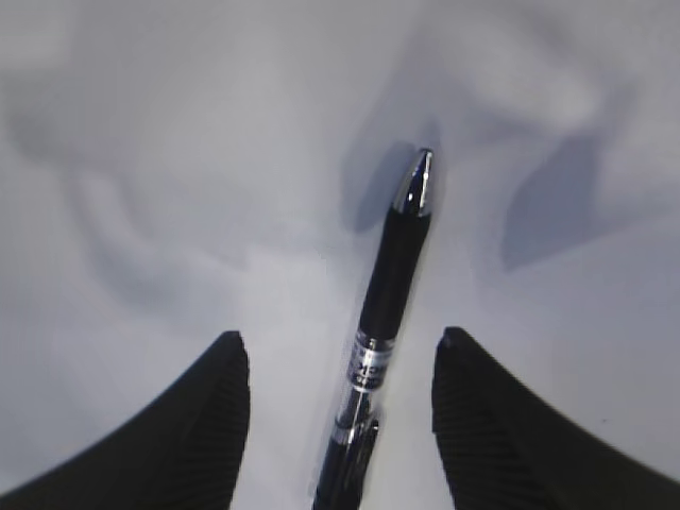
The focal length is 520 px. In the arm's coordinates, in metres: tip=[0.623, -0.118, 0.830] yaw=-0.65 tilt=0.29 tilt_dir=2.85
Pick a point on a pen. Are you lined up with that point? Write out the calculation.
Pen: at (385, 330)
Where the gripper would land: (366, 265)
Offset right in the picture ≈ 0.008 m
Offset up in the picture ≈ -0.013 m
Picture right, in the arm's axes = (cos(yaw), sin(yaw)) = (cos(-0.65), sin(-0.65)) = (0.796, -0.605)
Picture up, in the arm's axes = (-sin(yaw), cos(yaw)) = (0.605, 0.796)
Move = offset right × picture right + offset up × picture up = 0.008 × (0.796, -0.605) + (-0.013) × (0.605, 0.796) = (-0.001, -0.015) m
Goal = tip + move = (0.623, -0.118) + (-0.001, -0.015) = (0.622, -0.133) m
Length of the move = √((-0.001)² + (-0.015)²) = 0.015 m
Lined up (within 0.02 m)? 0.015 < 0.02, so yes
